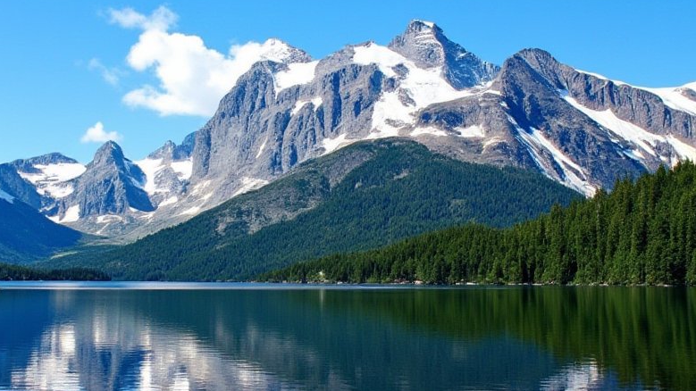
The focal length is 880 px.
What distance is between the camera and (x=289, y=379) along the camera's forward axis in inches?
1637

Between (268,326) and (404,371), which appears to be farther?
(268,326)

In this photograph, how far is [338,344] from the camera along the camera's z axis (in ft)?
197

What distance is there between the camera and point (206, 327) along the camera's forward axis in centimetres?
7828

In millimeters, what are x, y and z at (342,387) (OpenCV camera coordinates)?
(-272, 8392, 38805)

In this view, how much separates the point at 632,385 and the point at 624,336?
77.3ft

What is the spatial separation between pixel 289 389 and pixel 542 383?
1085 cm

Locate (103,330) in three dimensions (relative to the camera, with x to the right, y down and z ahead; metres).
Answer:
(-20.42, 11.29, 72.86)

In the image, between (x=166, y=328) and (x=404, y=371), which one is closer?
(x=404, y=371)

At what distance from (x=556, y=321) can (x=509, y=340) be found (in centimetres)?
1856

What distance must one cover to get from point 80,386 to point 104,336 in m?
29.6

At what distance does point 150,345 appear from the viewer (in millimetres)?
59742

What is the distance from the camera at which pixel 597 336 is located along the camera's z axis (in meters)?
61.6

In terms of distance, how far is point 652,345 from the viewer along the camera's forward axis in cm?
5393

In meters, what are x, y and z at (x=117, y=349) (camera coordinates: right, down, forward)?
(-14.86, 9.93, 56.40)

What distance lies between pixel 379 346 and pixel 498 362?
12.4 meters

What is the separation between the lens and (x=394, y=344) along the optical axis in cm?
5895

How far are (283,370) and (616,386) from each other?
16.3m

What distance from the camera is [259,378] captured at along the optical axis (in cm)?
4227

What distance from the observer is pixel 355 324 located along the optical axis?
80.1 m
